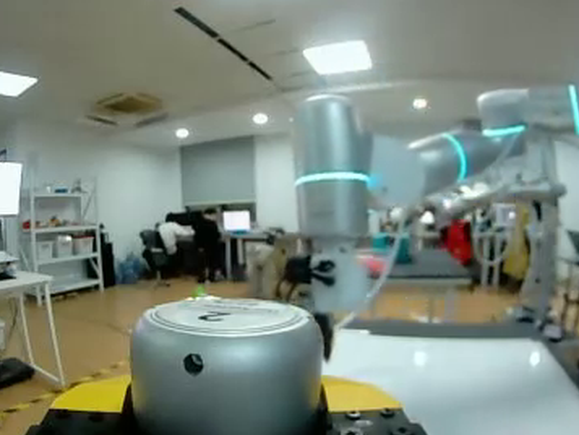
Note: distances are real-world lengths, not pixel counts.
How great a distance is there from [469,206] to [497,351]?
1115 mm

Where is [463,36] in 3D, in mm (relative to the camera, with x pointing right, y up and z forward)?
(1710, 1688, 2633)

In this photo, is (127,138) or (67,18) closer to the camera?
(67,18)

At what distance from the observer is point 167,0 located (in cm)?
203.9

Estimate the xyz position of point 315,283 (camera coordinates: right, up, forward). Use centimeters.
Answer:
(3.4, -8.2, 42.8)

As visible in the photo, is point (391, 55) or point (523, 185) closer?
point (523, 185)

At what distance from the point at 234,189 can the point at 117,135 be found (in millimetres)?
2143

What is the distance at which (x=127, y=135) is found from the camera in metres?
5.03

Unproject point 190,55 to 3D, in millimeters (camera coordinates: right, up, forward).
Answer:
(-903, 1582, 2977)

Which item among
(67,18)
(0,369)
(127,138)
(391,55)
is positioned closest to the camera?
(0,369)

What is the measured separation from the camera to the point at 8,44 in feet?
6.25

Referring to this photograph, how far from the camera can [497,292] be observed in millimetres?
3787

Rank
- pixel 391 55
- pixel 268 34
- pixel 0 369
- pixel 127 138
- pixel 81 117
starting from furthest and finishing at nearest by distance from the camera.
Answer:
1. pixel 127 138
2. pixel 81 117
3. pixel 391 55
4. pixel 268 34
5. pixel 0 369

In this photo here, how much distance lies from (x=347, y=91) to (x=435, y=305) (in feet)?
8.76

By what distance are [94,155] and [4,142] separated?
1506mm

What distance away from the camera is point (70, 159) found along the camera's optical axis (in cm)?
428.6

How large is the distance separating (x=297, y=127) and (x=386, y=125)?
4.88 metres

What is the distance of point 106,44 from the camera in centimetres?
244.3

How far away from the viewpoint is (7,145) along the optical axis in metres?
3.62

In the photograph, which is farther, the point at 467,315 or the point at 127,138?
the point at 127,138

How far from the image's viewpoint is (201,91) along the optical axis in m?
3.92

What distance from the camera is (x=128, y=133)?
4.98m

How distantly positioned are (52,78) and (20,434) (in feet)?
10.87
